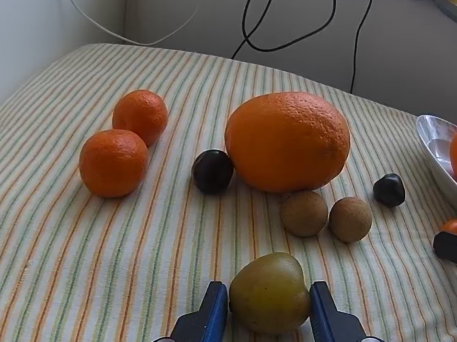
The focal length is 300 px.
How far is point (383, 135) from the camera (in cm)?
28.1
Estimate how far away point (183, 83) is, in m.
0.241
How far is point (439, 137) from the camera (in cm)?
28.0
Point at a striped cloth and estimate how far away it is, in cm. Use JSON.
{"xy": [33, 301], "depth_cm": 9.4}
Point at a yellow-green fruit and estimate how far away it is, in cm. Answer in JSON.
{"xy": [269, 301], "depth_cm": 10.5}
